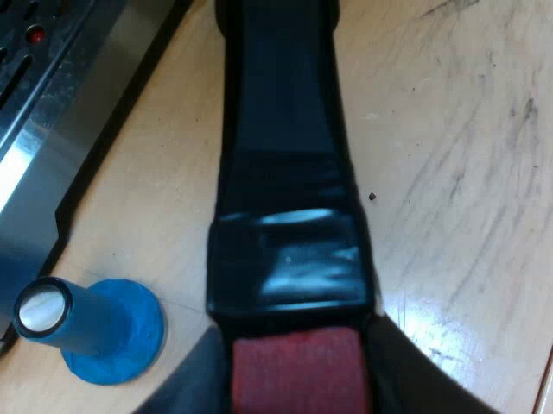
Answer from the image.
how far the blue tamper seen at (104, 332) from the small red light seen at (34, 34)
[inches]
Around 6.2 in

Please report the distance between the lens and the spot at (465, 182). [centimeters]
Around 26.7 cm

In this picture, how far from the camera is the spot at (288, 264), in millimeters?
Around 80 mm

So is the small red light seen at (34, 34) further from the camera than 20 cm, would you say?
Yes

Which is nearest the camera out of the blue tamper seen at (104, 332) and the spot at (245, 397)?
The spot at (245, 397)

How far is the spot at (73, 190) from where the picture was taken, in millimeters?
Around 277 mm

